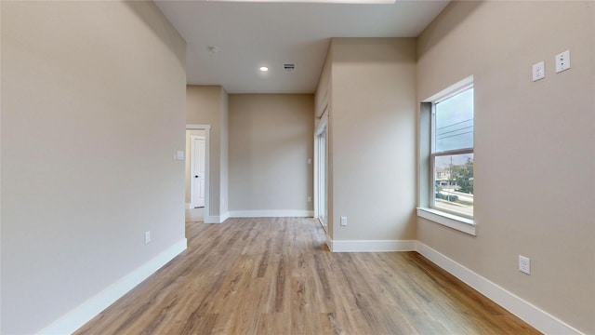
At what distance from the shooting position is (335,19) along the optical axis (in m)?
2.77

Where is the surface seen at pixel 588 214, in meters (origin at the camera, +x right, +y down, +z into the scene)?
(1.58, 0.26, 1.35)

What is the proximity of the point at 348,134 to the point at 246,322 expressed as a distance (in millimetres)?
2299

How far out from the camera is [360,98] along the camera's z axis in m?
3.17

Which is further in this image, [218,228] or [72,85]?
[218,228]

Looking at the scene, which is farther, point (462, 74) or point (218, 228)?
point (218, 228)

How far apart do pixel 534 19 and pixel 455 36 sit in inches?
33.0

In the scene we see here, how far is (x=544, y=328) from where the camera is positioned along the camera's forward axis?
61.7 inches

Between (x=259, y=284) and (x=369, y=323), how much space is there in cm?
102

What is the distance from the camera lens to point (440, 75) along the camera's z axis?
267 cm

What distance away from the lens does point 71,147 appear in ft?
5.25

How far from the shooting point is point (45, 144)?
1.43m

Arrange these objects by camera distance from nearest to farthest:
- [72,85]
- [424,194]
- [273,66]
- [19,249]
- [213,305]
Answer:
[19,249]
[72,85]
[213,305]
[424,194]
[273,66]

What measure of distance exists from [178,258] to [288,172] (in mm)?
3078

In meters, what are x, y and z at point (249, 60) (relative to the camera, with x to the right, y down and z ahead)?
(-0.74, -1.65, 3.85)

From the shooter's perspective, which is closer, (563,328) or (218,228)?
(563,328)

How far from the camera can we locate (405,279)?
2348 mm

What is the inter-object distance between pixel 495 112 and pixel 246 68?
3.46 meters

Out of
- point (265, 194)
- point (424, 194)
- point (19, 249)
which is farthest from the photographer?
point (265, 194)

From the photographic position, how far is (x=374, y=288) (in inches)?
86.1

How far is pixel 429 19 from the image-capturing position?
109 inches

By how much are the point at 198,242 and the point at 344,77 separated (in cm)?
306

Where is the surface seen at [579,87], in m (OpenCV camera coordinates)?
(1.58, -0.45, 1.40)
